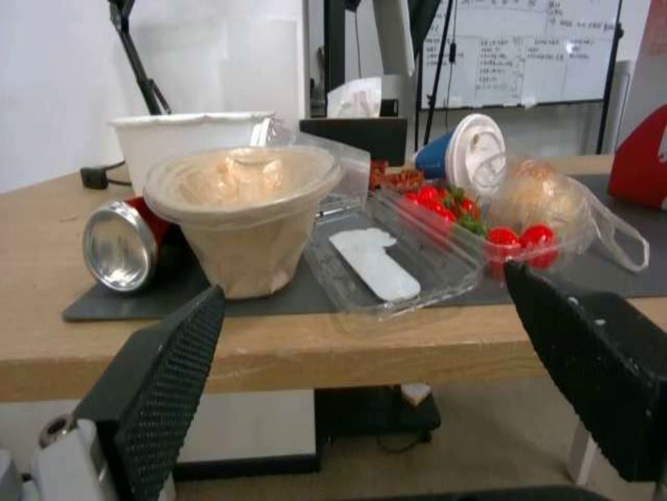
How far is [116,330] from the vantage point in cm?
21.0

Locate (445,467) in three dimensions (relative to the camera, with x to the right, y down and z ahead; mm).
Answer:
(344, 493, 1051)

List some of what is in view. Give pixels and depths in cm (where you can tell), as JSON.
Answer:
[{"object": "covered paper bowl", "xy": [240, 209]}, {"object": "can", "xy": [119, 244], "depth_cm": 22.8}]

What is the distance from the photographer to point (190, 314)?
0.308 feet

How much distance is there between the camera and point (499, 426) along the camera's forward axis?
3.872ft

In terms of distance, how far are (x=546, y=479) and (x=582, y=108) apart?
9.307 feet

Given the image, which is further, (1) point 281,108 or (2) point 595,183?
(1) point 281,108

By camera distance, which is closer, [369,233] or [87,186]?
[369,233]

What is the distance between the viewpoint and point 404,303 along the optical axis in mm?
218

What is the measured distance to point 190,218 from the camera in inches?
6.89

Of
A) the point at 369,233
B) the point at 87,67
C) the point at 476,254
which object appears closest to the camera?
the point at 476,254

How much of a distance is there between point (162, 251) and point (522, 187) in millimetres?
312

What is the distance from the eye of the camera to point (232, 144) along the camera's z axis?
41.2 cm

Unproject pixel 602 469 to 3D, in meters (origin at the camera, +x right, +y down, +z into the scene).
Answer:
(0.821, 0.490, 1.033)

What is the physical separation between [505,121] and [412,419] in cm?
249.4

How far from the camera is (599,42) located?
8.158ft

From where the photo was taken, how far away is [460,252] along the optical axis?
0.814 ft

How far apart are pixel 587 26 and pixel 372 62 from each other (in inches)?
62.00
